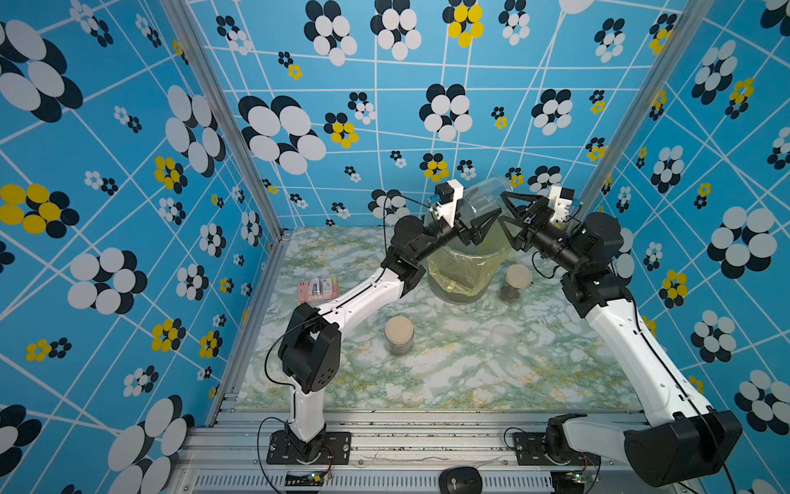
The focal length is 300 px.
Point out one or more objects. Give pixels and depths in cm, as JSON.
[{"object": "pink card package", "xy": [319, 288], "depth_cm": 103.0}]
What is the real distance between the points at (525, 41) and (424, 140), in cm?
36.0
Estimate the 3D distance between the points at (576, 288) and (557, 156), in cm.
64.8
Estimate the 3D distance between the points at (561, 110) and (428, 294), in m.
0.696
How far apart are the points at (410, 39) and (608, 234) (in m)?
0.669
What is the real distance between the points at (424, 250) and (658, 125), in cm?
76.4
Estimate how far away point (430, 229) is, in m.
0.640
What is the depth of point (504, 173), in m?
1.067
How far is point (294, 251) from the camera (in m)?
1.175
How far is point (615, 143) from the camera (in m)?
0.941
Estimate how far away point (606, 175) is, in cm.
101.3
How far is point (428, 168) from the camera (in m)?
1.056
